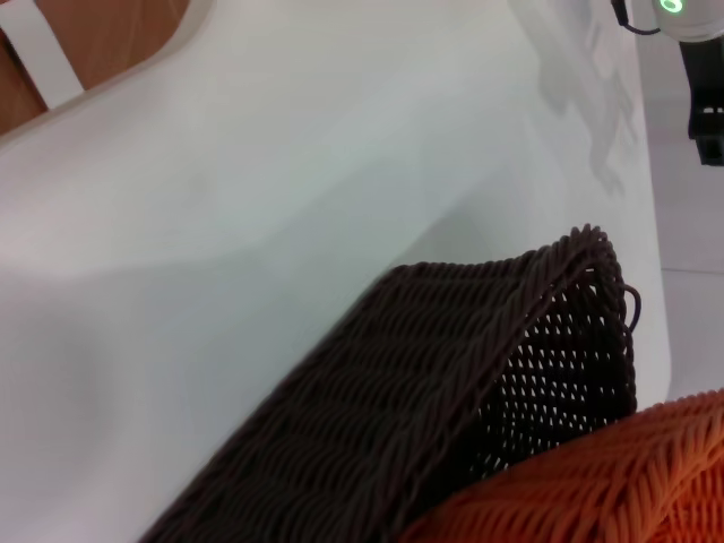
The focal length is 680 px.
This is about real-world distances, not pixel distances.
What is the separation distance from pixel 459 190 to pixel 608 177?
0.24 m

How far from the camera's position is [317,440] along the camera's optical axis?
0.26 meters

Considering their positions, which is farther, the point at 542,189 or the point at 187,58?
the point at 542,189

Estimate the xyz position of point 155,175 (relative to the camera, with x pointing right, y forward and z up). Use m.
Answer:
(-0.075, 0.242, 0.034)

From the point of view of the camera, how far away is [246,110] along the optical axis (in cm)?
27.0

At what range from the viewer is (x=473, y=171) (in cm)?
40.9

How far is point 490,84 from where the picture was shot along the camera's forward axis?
0.41 meters

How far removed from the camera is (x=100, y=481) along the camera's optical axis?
0.24m

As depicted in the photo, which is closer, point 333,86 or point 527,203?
point 333,86

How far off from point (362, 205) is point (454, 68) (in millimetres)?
108

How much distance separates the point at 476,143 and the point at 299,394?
199 millimetres

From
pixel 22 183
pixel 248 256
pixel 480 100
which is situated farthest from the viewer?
pixel 480 100

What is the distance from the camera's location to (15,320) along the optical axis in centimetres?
21.0

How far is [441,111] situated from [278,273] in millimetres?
145

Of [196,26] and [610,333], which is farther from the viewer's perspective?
[610,333]

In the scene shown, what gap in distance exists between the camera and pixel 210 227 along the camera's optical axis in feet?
0.86

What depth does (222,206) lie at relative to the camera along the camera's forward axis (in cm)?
26.6

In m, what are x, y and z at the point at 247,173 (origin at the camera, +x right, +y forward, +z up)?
(-0.049, 0.274, 0.040)

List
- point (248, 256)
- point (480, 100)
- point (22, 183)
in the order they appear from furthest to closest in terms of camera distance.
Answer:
point (480, 100) > point (248, 256) > point (22, 183)

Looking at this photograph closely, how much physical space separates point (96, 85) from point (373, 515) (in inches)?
6.36

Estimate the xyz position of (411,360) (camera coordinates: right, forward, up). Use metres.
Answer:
(0.017, 0.272, -0.035)

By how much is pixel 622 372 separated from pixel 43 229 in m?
0.28

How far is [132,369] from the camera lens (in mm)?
243
